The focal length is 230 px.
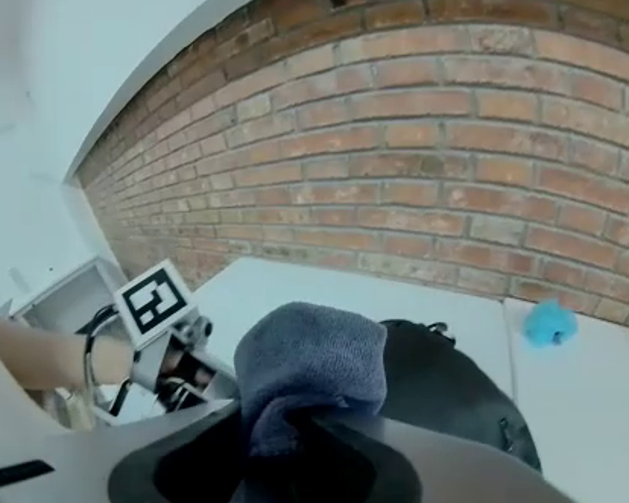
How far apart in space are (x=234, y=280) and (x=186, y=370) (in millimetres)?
528

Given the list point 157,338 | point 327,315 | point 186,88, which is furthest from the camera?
point 186,88

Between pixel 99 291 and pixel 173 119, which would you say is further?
pixel 99 291

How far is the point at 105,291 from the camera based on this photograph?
5.245 ft

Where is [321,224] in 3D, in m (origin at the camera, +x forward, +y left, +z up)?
(0.625, -0.019, 0.074)

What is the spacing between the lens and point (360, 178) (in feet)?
1.730

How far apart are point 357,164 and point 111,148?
1317mm

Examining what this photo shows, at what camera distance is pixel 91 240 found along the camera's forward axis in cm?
155.0

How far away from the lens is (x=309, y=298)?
565mm

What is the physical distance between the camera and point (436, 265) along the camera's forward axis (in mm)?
529

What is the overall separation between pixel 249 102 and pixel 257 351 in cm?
64.7

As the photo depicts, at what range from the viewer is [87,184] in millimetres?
1335

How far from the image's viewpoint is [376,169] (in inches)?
19.81

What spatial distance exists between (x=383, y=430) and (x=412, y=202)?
502mm

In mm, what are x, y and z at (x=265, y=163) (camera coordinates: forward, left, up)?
(614, 129, 247)

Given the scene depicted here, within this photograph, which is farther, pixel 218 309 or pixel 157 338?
pixel 218 309

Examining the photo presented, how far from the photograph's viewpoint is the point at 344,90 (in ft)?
1.482
